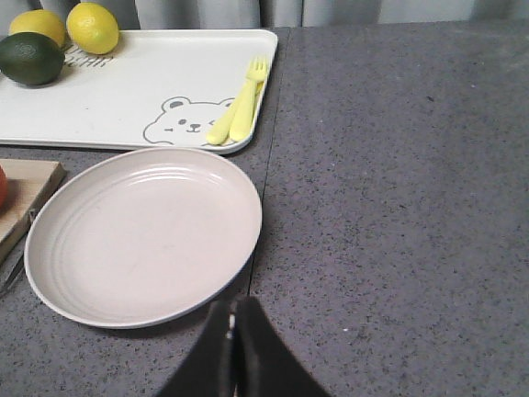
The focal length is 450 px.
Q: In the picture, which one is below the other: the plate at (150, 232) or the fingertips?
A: the fingertips
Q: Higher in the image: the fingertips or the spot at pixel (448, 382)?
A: the fingertips
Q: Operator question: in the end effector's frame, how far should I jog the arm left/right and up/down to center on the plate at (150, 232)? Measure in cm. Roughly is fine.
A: left by 7 cm / down by 9 cm
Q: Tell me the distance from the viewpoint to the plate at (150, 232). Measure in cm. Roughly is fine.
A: 40 cm
